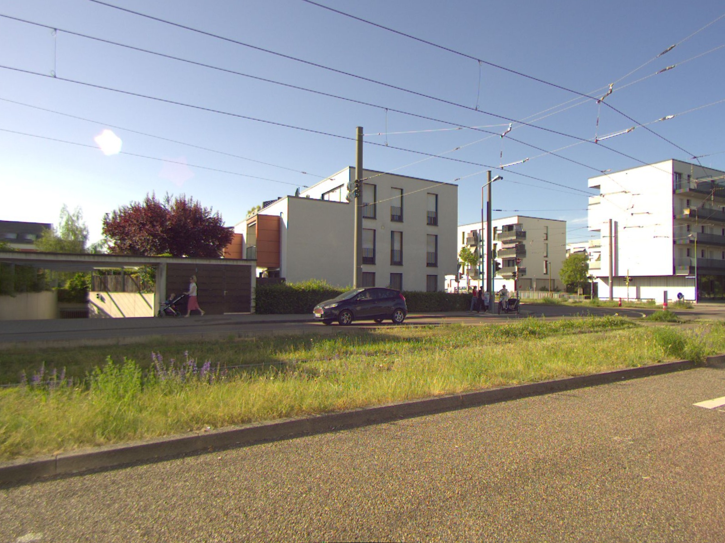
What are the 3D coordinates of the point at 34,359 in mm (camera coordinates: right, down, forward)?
(-5971, 1540, 8153)

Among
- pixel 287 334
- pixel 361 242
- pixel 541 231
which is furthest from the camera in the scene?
pixel 541 231

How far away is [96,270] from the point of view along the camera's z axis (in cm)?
3490

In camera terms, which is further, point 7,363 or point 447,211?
point 447,211

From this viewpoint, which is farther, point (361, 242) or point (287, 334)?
point (361, 242)

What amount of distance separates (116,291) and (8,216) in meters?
48.5

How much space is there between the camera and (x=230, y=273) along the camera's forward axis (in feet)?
70.8

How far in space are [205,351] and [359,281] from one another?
51.9 feet

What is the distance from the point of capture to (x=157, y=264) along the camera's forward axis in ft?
66.3

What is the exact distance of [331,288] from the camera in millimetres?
24167

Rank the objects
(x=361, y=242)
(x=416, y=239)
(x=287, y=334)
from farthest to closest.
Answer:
(x=416, y=239), (x=361, y=242), (x=287, y=334)

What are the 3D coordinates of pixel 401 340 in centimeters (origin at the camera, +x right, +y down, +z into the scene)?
(98, 165, 1114)

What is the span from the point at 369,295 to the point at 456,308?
36.5ft

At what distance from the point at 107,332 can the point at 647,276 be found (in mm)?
61736

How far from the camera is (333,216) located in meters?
28.6

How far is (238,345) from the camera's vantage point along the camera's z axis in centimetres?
995

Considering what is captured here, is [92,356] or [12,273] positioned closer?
[92,356]

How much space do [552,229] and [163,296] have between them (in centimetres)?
7312

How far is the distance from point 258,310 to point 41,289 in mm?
18248

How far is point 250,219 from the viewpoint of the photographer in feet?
94.4

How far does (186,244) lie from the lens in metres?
26.6

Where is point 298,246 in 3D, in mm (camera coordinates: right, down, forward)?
(-3879, -1454, 27273)

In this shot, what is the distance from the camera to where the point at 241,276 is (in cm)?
2184
